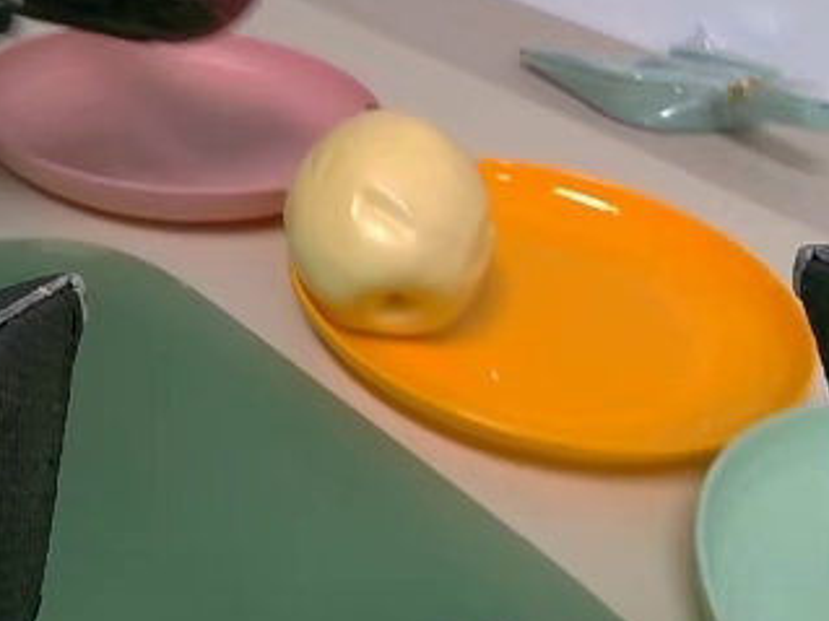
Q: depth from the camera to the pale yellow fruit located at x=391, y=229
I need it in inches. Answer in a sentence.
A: The estimated depth of the pale yellow fruit located at x=391, y=229 from the camera is 13.3in.
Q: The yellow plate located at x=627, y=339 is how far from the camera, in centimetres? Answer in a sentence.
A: The yellow plate located at x=627, y=339 is at a depth of 38.6cm.
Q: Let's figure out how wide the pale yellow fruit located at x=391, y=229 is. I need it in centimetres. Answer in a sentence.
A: The width across the pale yellow fruit located at x=391, y=229 works out to 7.3cm.
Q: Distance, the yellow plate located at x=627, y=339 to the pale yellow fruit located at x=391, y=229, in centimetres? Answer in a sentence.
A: The actual distance between the yellow plate located at x=627, y=339 and the pale yellow fruit located at x=391, y=229 is close to 11.1cm.
